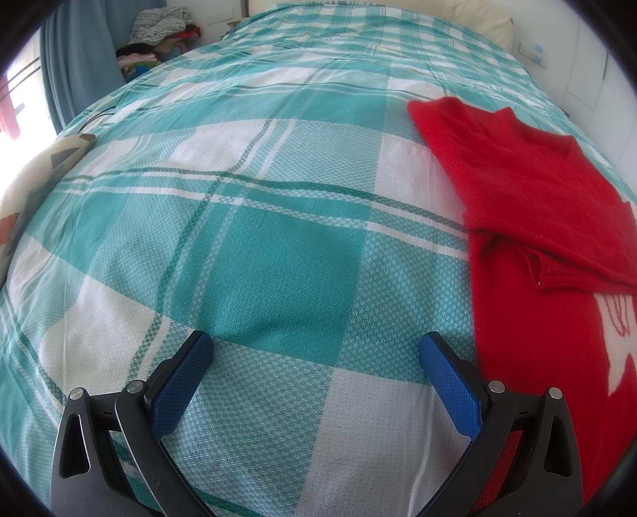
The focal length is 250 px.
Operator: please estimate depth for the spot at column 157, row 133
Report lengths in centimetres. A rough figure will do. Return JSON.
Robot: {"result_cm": 21}
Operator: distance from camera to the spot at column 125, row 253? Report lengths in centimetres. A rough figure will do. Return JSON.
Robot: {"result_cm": 12}
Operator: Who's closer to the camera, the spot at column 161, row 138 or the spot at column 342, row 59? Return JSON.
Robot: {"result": "spot at column 161, row 138"}
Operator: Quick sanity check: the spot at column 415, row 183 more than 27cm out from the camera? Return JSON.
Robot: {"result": false}
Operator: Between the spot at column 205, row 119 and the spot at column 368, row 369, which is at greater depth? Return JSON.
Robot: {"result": "spot at column 205, row 119"}
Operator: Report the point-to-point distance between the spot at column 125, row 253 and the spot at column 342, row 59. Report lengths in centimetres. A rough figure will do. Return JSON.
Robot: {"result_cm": 43}
